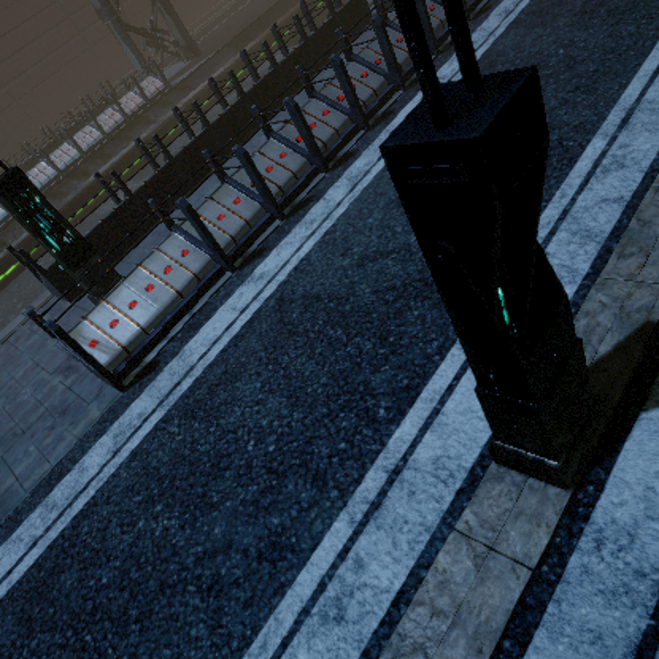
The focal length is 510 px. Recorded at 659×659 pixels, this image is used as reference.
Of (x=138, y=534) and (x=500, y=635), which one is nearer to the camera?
(x=500, y=635)

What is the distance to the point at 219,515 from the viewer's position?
4424mm

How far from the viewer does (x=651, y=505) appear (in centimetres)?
310

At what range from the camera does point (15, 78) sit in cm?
2945

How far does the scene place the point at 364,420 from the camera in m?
4.48

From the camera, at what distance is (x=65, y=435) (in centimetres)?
643

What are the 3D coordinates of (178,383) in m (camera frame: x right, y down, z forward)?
(-1.87, 0.67, 6.13)

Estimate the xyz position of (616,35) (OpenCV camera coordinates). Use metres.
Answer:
(3.89, -3.99, 7.32)

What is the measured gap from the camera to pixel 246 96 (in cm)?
1163

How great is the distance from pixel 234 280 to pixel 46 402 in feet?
10.9

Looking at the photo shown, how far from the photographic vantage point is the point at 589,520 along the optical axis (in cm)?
321

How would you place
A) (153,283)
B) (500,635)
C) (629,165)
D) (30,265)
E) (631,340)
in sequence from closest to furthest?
(500,635) → (631,340) → (629,165) → (153,283) → (30,265)

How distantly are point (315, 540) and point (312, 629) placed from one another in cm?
63

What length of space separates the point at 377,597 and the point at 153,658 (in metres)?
1.84

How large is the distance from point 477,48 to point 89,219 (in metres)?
13.7

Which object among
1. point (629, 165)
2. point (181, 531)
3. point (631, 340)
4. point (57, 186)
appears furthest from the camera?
point (57, 186)

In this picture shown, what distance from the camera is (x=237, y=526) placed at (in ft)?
14.0

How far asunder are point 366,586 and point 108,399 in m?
4.56

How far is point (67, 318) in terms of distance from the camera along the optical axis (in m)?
9.17

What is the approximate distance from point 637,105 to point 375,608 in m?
5.97

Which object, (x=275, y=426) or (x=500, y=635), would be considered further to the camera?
(x=275, y=426)

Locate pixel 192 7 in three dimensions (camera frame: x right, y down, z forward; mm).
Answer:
(-9846, -22830, 36489)

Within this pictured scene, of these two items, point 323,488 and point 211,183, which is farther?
point 211,183
